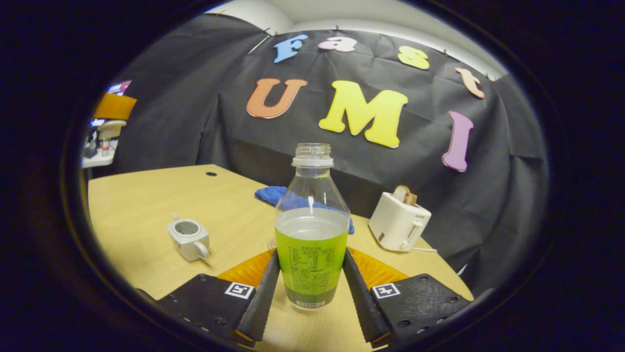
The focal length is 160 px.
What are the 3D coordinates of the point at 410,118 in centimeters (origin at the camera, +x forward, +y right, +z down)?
(50.0, 39.3, -28.1)

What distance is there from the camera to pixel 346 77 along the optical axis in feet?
1.89

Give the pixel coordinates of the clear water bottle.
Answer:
(311, 234)

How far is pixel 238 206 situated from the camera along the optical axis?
0.45m

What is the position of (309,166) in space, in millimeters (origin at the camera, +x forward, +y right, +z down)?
(114, -3, -11)

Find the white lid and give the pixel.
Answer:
(111, 128)

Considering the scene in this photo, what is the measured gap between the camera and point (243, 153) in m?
0.75

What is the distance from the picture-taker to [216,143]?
80.0cm

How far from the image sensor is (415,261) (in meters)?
0.33

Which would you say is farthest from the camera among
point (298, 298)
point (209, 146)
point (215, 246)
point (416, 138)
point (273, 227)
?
point (209, 146)

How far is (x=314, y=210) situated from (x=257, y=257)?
7.0 centimetres

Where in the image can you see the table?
(146,205)

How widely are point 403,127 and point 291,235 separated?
0.62 metres

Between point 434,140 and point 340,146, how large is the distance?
402 mm

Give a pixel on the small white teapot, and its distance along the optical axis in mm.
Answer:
(189,238), 162 mm

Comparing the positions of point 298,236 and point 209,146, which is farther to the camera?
point 209,146

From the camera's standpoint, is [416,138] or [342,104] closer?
[416,138]

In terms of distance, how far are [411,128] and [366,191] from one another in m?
0.35

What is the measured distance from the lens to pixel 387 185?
22.15 inches

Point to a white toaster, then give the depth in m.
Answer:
(399,221), 0.368 m

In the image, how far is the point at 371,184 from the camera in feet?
1.91

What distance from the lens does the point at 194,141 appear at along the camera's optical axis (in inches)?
29.67
